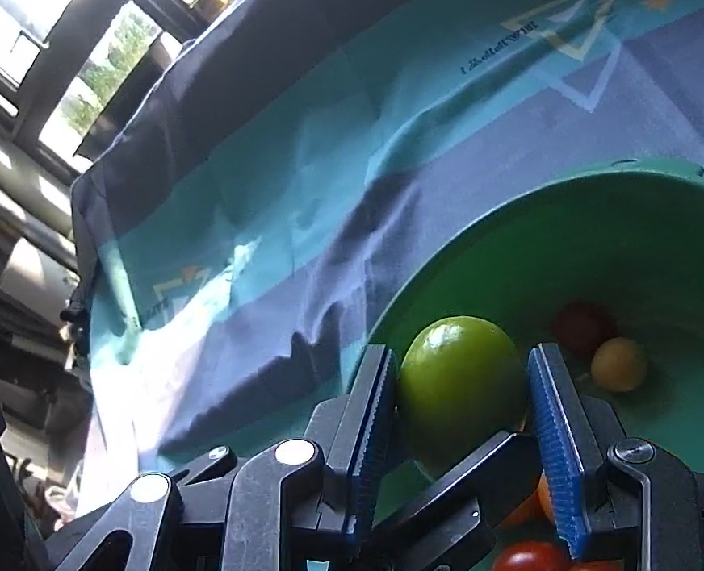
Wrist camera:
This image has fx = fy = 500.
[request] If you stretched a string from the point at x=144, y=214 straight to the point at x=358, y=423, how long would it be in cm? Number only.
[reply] 72.2
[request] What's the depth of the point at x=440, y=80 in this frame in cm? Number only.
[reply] 46.5
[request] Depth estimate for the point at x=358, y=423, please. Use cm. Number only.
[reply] 9.4
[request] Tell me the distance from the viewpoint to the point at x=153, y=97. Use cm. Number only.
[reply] 66.0
